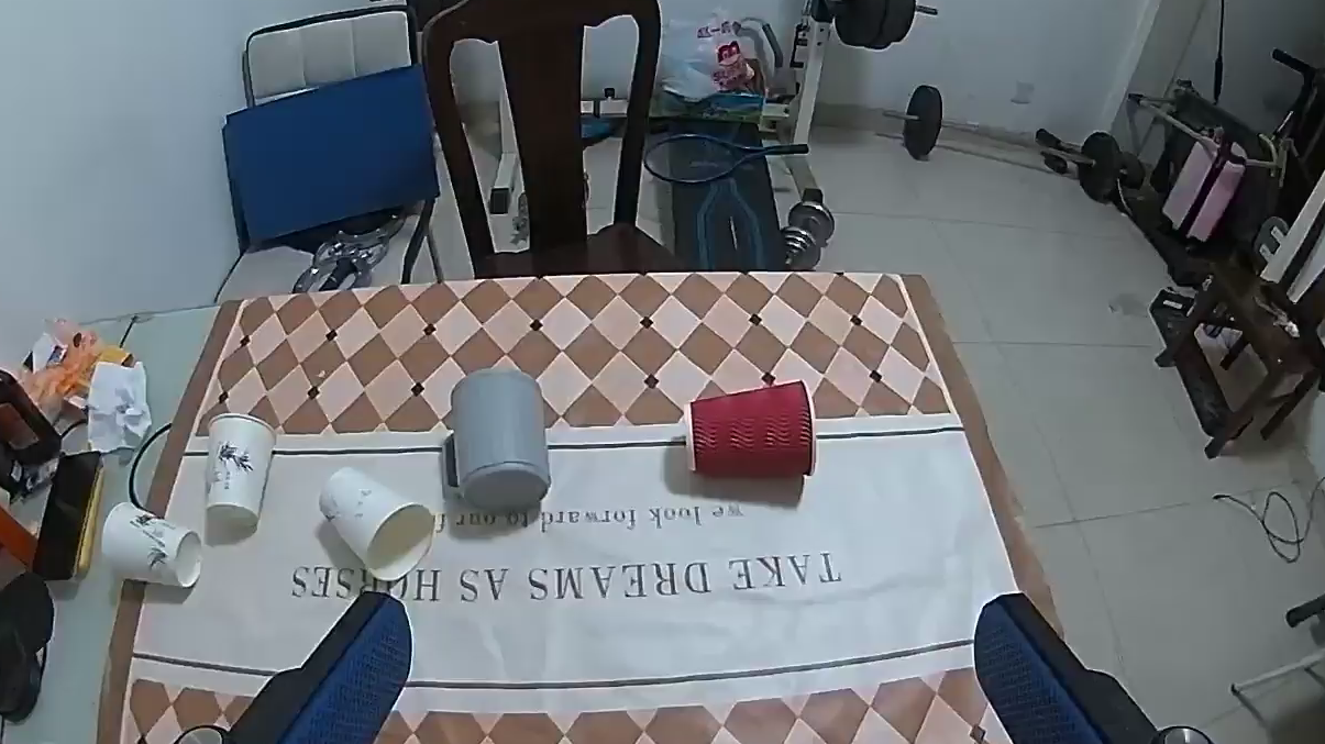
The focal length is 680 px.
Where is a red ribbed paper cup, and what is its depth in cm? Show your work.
Position in the image: (752, 432)
Endpoints: (686, 429), (814, 429)
Size in pixels = 814 − 686 = 128 px
Physical size ≈ 10.5 cm
Depth = focal length × physical size / size in pixels = 680 × 10.5 / 128 = 55.8 cm
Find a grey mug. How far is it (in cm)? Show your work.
Position in the image: (499, 437)
Endpoints: (490, 368), (501, 513)
Size in pixels = √((501 − 490)² + (513 − 368)²) = 145 px
Physical size ≈ 12.2 cm
Depth = focal length × physical size / size in pixels = 680 × 12.2 / 145 = 57.2 cm
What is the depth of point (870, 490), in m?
0.605
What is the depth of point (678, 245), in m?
1.719
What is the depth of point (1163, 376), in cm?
178.0
